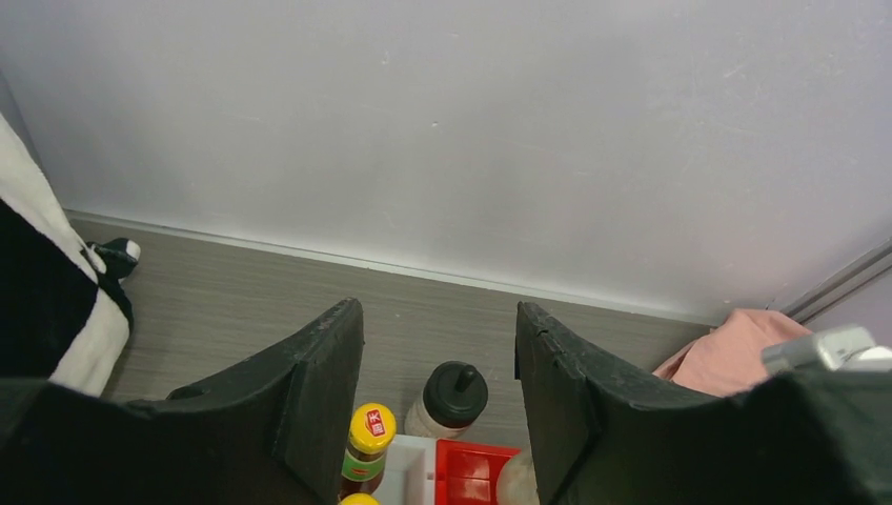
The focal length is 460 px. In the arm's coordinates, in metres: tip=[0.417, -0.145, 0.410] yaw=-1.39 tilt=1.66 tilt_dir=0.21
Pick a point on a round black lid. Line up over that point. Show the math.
Round black lid: at (457, 394)
Spot straight below the gripper: below the picture
Gap right in the picture: about 0.099 m
Gap up in the picture: about 0.124 m
Picture right, in the arm's axes = (cos(yaw), sin(yaw)) = (cos(-1.39), sin(-1.39)) = (0.180, -0.984)
Picture up, in the arm's axes = (-sin(yaw), cos(yaw)) = (0.984, 0.180)
Move = gap right * picture right + gap up * picture up = 0.099 * (0.180, -0.984) + 0.124 * (0.984, 0.180) = (0.140, -0.075) m
New position = tip + move = (0.417, -0.145) + (0.140, -0.075) = (0.557, -0.220) m
Length of the move = sqrt(0.140^2 + (-0.075)^2) = 0.159 m
Lined up before moving (within 0.02 m)? 0.159 >= 0.02, so no
